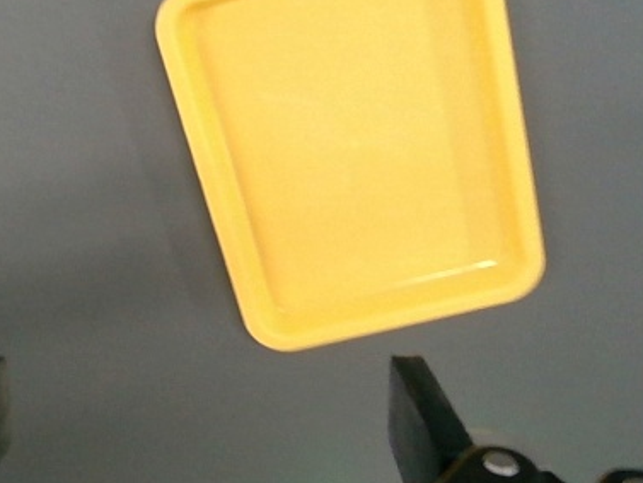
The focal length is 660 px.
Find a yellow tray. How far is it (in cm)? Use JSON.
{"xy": [345, 75], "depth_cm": 55.0}
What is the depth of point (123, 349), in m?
0.642
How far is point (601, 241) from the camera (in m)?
0.590
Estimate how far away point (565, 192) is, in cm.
57.7
